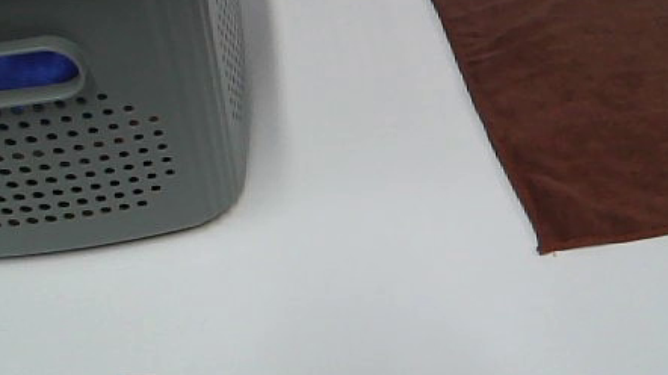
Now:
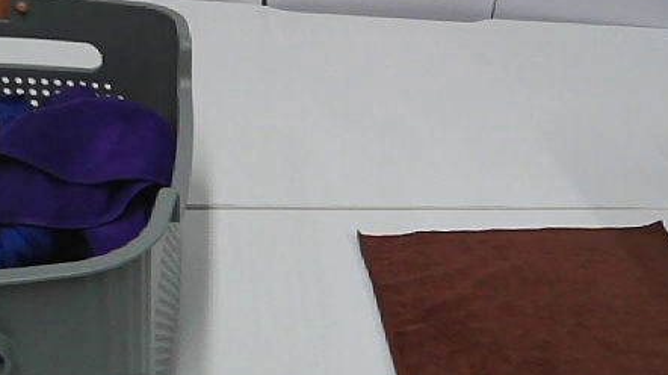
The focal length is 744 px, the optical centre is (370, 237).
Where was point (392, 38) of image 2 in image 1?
out of view
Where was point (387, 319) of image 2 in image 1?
[459, 51]
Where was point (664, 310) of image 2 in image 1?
out of view
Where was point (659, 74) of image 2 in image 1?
out of view
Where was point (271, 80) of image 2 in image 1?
out of view
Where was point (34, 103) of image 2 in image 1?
out of view
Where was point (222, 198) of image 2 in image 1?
out of view
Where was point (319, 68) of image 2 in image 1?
out of view
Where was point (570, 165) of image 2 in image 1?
out of view
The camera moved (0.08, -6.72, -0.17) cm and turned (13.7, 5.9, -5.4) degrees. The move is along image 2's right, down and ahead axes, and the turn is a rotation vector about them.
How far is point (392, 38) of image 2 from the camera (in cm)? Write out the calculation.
Same point in image 1: out of view, so can't triangulate
Depth ~ 112.9 cm
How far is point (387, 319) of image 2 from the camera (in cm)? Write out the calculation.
Same point in image 1: (459, 51)
Lens distortion: small
Corrected for the turn = (459, 51) rotated by (-13.7, -5.9, 5.4) degrees = (389, 238)
Parallax in y = 238 - 319 = -81 px
Pixels from centre = 238 - 237 = 1 px
Depth = (focal length * move down - pixels from centre * move ahead) / parallax = (744 * (-6.72) - 1 * (-0.17)) / (-81) = (-4999.68 - (-0.17)) / (-81) = -4999.51 / (-81) = 61.7 cm
